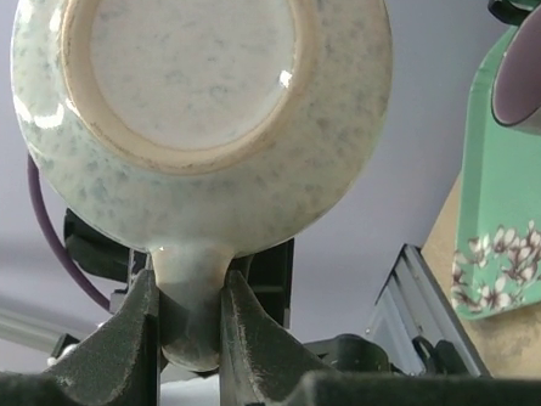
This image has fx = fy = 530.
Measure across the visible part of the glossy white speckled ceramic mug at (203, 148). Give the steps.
True size ≈ 8.3 cm
Edges: (28, 148), (372, 148)
Size in pixels = 372 - 28 = 344 px
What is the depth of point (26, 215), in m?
0.744
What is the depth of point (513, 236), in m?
0.458
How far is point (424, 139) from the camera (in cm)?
62.9
